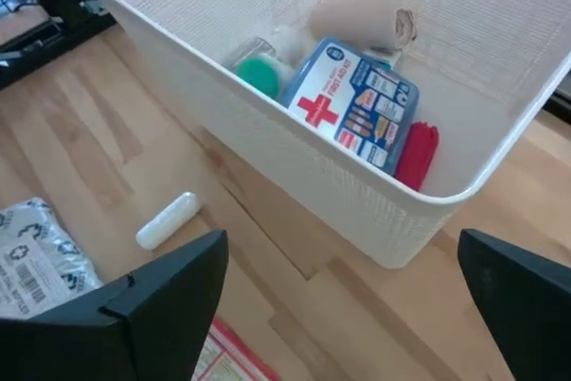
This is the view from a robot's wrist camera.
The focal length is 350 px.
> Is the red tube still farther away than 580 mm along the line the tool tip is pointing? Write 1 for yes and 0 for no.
0
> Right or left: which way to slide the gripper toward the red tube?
From what I can see, right.
